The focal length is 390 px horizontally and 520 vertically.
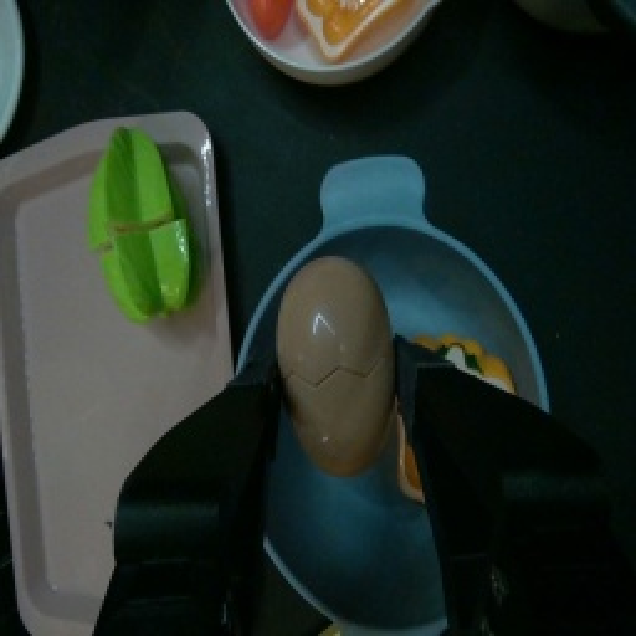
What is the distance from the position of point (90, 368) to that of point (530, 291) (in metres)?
0.24

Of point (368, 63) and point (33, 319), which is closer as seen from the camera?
point (368, 63)

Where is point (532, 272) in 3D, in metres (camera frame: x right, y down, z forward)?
(0.099, -0.015, 0.181)

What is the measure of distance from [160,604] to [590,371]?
18.7 centimetres

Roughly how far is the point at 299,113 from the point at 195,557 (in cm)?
17.4

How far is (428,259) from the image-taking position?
0.17 m

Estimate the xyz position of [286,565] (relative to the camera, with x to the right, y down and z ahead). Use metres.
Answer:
(-0.013, 0.076, 0.157)

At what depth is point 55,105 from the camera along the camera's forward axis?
23.2 centimetres

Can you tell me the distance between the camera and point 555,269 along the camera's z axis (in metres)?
0.18

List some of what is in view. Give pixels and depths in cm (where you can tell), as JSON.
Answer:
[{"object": "blue bowl", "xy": [485, 311]}, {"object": "egg", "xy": [331, 368], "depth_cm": 11.5}, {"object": "pink tray", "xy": [100, 373], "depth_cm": 22.6}, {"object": "green vegetable", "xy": [147, 219], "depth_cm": 18.2}]

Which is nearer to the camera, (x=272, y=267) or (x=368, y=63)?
(x=368, y=63)

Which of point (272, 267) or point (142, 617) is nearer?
point (142, 617)

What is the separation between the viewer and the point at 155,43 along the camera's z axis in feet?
0.72

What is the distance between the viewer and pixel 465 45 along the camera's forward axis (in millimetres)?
187

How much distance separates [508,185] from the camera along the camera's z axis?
18.3 centimetres

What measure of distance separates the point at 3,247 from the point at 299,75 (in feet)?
0.63

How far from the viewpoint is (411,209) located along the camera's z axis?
0.615ft

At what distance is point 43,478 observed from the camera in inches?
9.20
